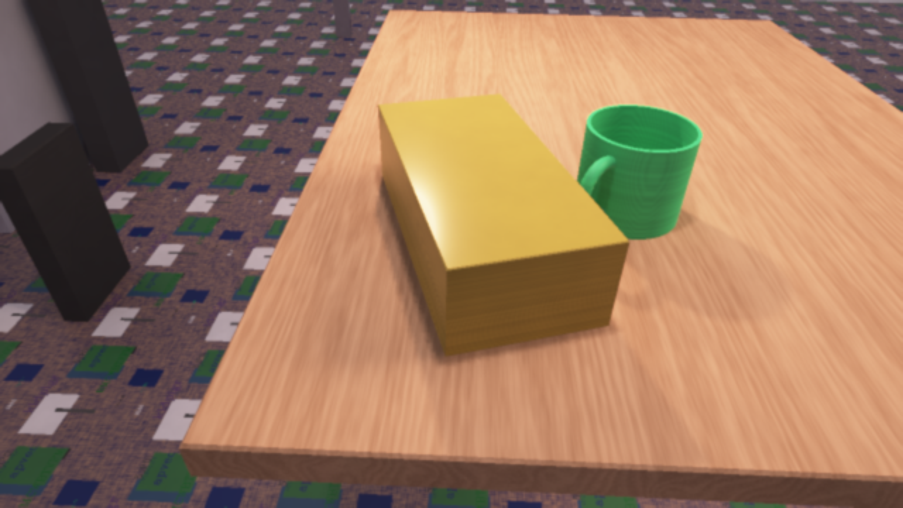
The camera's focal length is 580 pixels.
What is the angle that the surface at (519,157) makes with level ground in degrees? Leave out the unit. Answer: 0
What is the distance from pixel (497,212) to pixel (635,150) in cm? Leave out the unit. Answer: 13
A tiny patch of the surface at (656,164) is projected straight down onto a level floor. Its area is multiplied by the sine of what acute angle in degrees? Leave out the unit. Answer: 0
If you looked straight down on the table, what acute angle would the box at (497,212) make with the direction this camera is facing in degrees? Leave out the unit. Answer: 16
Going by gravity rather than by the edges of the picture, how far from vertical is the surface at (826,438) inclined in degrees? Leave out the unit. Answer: 90
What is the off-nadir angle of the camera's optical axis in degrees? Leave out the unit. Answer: 53
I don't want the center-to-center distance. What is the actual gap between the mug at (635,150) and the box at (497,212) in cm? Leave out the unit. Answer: 1
